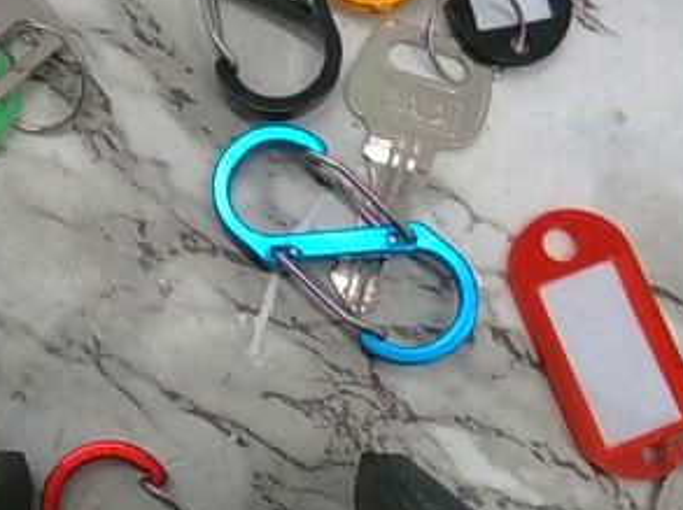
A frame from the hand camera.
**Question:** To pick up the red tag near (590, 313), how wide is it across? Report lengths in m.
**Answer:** roughly 0.023 m

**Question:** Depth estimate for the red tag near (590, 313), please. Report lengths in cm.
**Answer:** It's roughly 15.8 cm from the lens.

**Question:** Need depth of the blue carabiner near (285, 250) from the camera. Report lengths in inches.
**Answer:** 6.1 in, roughly.

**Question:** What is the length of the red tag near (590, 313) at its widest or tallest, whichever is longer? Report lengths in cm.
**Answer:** around 4.9 cm

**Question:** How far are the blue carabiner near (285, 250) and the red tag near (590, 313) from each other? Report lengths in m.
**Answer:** Estimated: 0.054 m.

